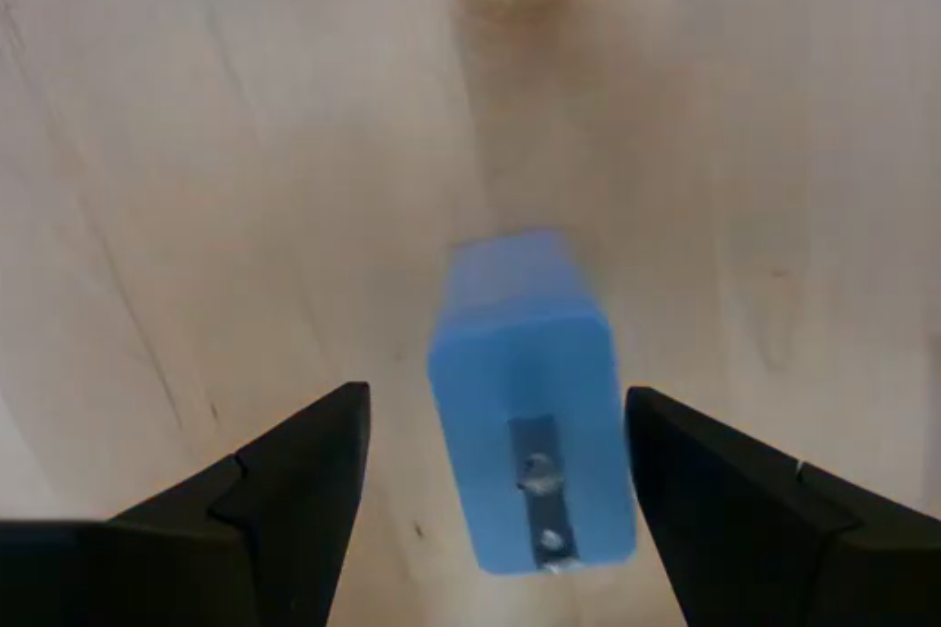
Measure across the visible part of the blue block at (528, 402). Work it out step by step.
Actual size ≈ 3.0 cm
Endpoints: (442, 415), (619, 390)
Apparent size = √((619 - 442)² + (415 - 390)²) = 179 px
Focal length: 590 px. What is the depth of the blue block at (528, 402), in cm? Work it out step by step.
Depth = focal length × actual size / apparent size = 590 × 3.0 / 179 = 9.9 cm
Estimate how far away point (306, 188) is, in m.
0.133
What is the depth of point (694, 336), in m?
0.139
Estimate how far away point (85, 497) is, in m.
0.170
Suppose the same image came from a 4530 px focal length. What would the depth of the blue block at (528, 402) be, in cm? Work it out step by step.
Depth = focal length × actual size / apparent size = 4530 × 3.0 / 179 = 75.9 cm
